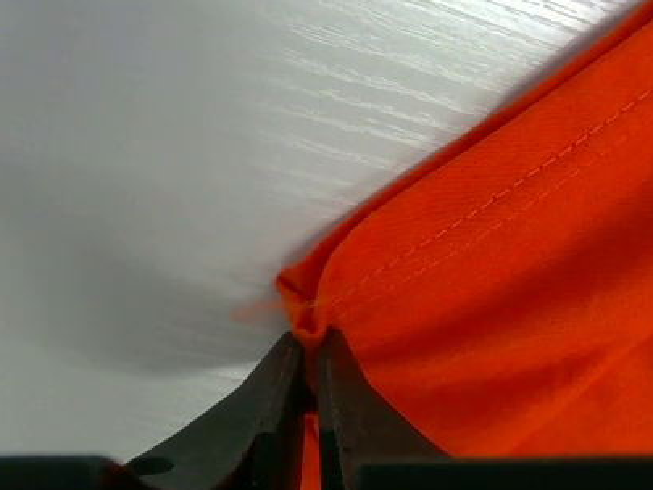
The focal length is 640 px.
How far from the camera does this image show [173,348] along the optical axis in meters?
0.148

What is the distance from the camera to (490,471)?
1.30 inches

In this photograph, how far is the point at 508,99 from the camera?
141mm

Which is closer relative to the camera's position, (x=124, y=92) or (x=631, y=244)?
(x=124, y=92)

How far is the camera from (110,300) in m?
0.142

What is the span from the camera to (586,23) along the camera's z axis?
13.8cm

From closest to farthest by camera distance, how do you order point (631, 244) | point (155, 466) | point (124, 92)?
1. point (155, 466)
2. point (124, 92)
3. point (631, 244)

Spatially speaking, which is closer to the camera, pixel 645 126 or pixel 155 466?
pixel 155 466

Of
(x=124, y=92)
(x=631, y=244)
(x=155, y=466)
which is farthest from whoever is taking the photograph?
(x=631, y=244)

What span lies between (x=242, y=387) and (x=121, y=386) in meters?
0.055

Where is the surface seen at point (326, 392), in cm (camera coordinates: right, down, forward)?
(0.0, 2.4, 10.3)

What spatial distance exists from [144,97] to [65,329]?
2.16 inches

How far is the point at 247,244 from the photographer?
14.3 centimetres

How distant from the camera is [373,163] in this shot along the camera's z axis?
0.141m

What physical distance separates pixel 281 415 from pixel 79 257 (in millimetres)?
67

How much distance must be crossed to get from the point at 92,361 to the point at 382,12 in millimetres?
100

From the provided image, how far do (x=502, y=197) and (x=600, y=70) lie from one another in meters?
0.035

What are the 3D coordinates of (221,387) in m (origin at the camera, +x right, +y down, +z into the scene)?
(-0.025, 0.035, 0.154)

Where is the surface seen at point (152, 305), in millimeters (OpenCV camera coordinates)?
(-39, 14, 144)

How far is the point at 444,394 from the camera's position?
15.4cm

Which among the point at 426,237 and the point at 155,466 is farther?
the point at 426,237

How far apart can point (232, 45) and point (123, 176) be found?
35 millimetres

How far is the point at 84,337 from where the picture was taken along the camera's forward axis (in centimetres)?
14.4
